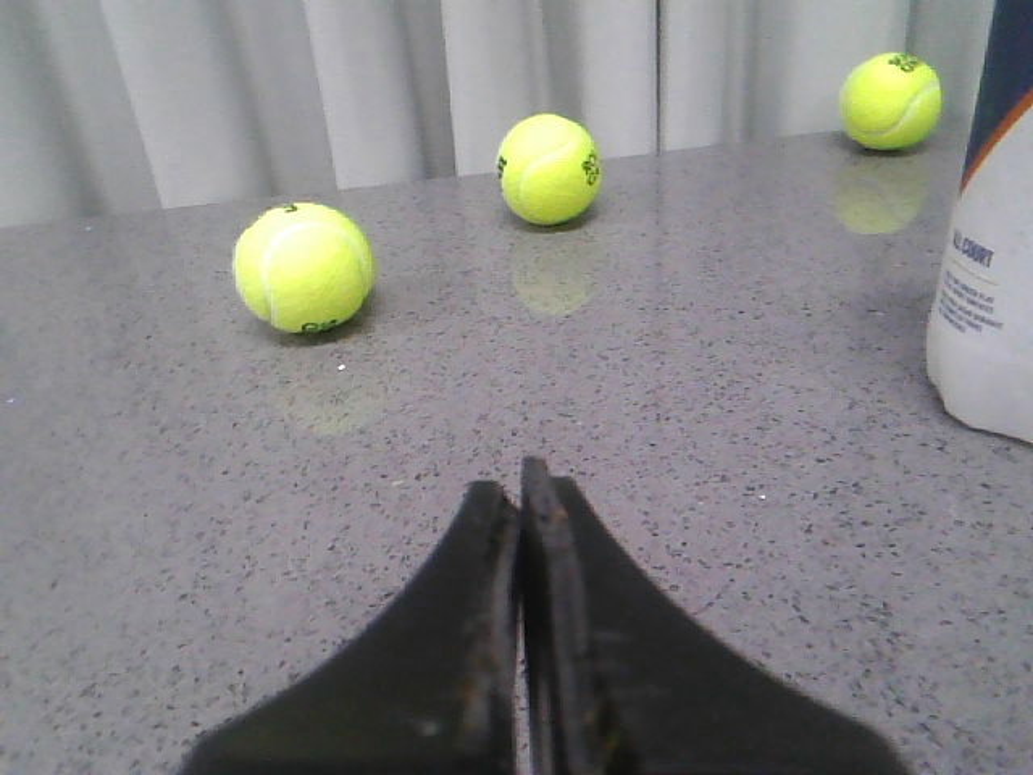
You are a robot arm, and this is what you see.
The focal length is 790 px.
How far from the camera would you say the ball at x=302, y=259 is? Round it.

The ball at x=302, y=259 sits about 40 centimetres away.

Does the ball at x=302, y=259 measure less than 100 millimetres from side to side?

yes

